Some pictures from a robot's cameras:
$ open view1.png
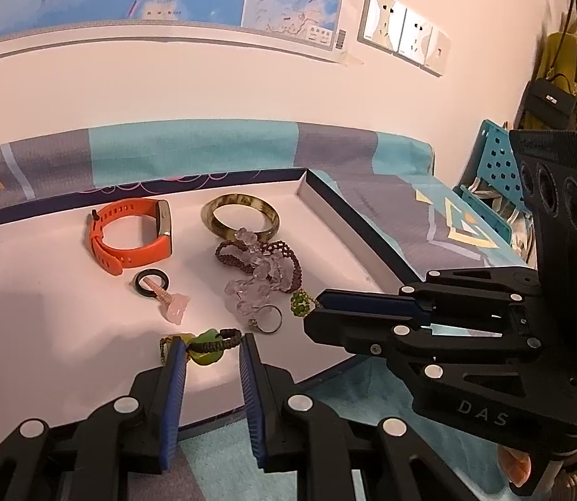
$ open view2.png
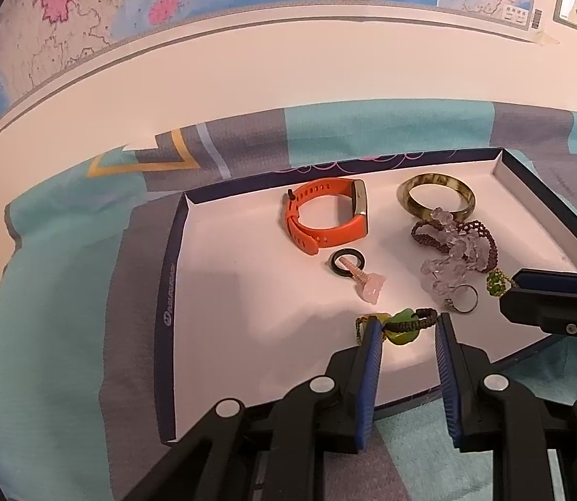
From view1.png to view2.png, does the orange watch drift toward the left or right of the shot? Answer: Right.
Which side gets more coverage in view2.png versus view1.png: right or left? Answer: Left.
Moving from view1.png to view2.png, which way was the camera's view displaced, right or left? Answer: Left.
